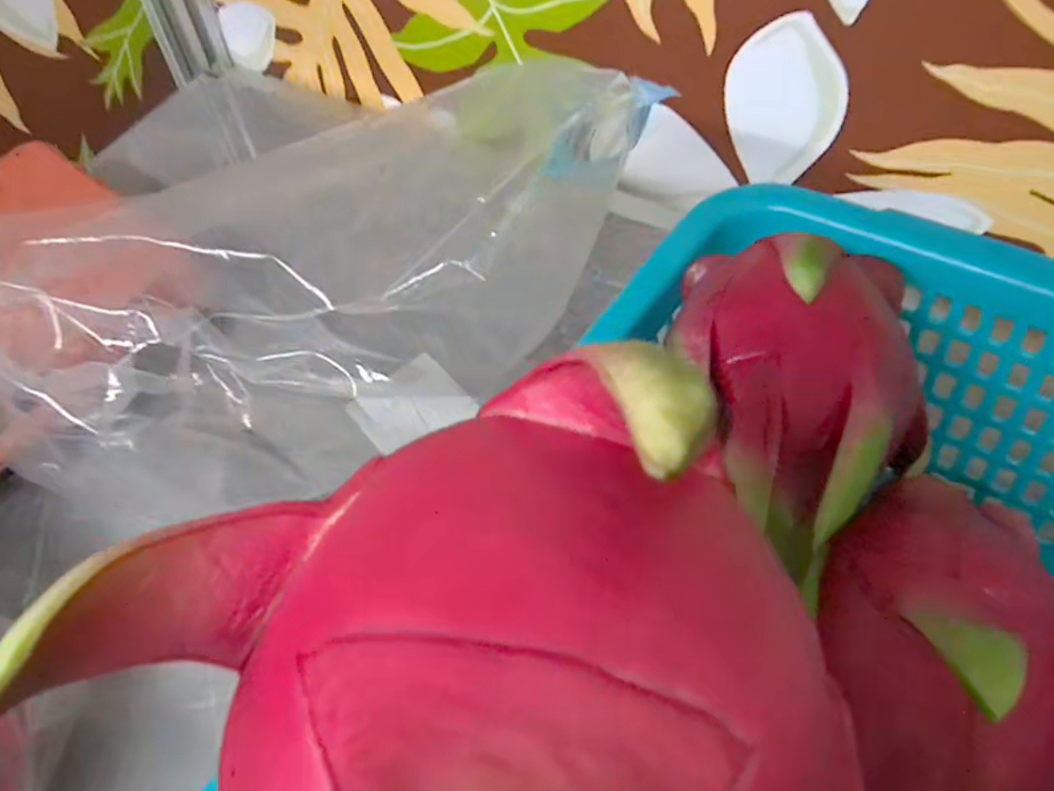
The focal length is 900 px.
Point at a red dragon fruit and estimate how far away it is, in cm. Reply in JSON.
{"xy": [788, 322], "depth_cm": 27.2}
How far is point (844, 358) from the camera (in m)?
0.267
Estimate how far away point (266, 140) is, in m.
0.624
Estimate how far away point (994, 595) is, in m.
0.250
